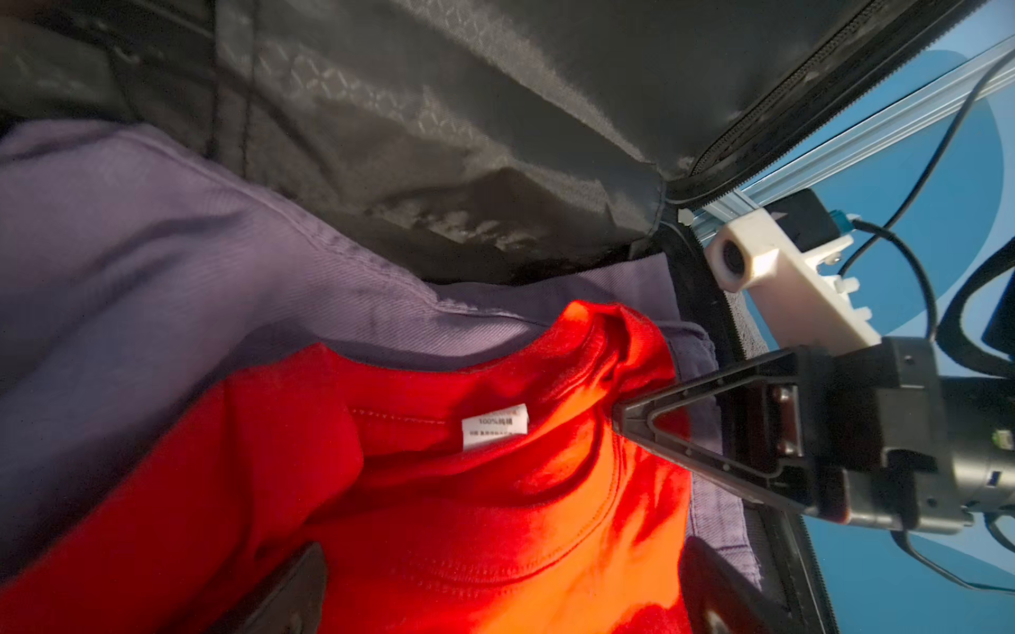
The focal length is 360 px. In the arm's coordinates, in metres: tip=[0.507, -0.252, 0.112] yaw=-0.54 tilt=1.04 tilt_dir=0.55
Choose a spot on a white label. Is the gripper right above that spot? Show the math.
White label: at (495, 425)
Where the gripper would land: (440, 529)
Offset right in the picture: about 0.024 m
Offset up in the picture: about 0.034 m
Picture right, in the arm's axes = (cos(yaw), sin(yaw)) = (cos(-0.54), sin(-0.54)) = (0.858, -0.514)
Picture up, in the arm's axes = (-sin(yaw), cos(yaw)) = (0.514, 0.858)
Move = offset right * picture right + offset up * picture up = 0.024 * (0.858, -0.514) + 0.034 * (0.514, 0.858) = (0.038, 0.017) m
New position = tip + move = (0.507, -0.252) + (0.038, 0.017) = (0.545, -0.235) m
Length of the move = sqrt(0.038^2 + 0.017^2) = 0.042 m
Lined up (within 0.02 m)? 0.042 >= 0.02, so no
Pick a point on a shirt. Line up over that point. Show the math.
Shirt: at (503, 555)
Where the gripper would land: (440, 529)
Offset right in the picture: about 0.021 m
Offset up in the picture: about -0.008 m
Picture right, in the arm's axes = (cos(yaw), sin(yaw)) = (cos(-0.54), sin(-0.54)) = (0.858, -0.514)
Picture up, in the arm's axes = (-sin(yaw), cos(yaw)) = (0.514, 0.858)
Move = offset right * picture right + offset up * picture up = 0.021 * (0.858, -0.514) + (-0.008) * (0.514, 0.858) = (0.014, -0.018) m
New position = tip + move = (0.507, -0.252) + (0.014, -0.018) = (0.521, -0.270) m
Length of the move = sqrt(0.014^2 + (-0.018)^2) = 0.023 m
Lined up before moving (within 0.02 m)? 0.023 >= 0.02, so no
